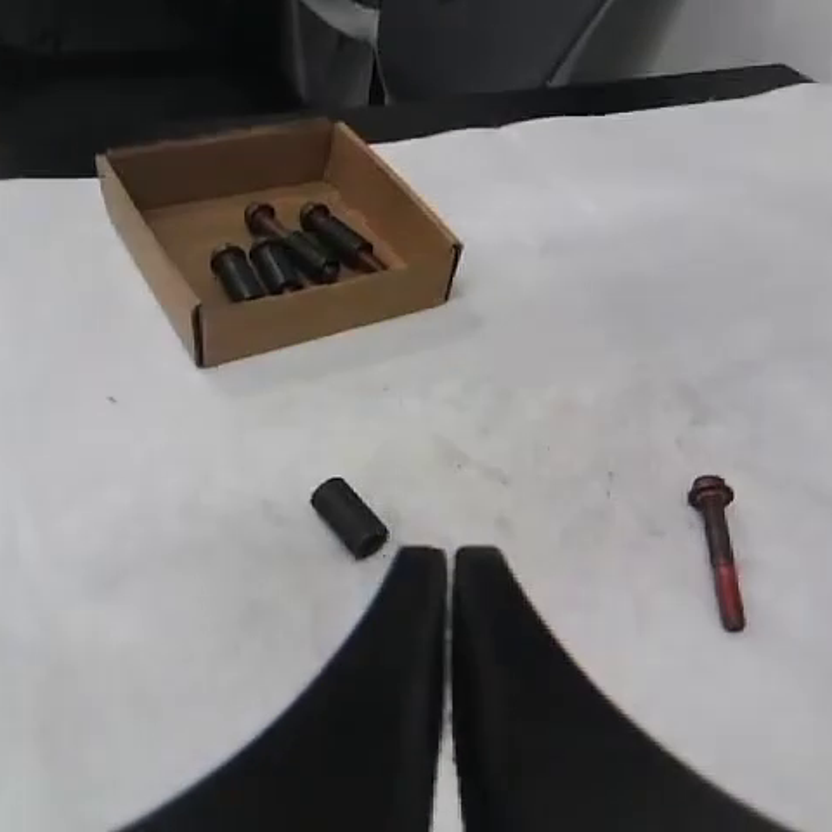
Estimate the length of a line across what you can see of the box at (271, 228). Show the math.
Actual size ≈ 16.0 cm
Opposite edges: (138, 264), (411, 191)
Size in pixels = sqrt((411 - 138)^2 + (264 - 191)^2) = 283 px
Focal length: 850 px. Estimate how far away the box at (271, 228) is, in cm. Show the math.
Depth = focal length * actual size / size in pixels = 850 * 16.0 / 283 = 48.1 cm
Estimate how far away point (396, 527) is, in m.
0.369
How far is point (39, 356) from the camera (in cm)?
41.6
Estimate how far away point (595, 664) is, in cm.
33.4
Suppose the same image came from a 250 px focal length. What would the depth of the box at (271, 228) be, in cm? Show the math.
Depth = focal length * actual size / size in pixels = 250 * 16.0 / 283 = 14.1 cm
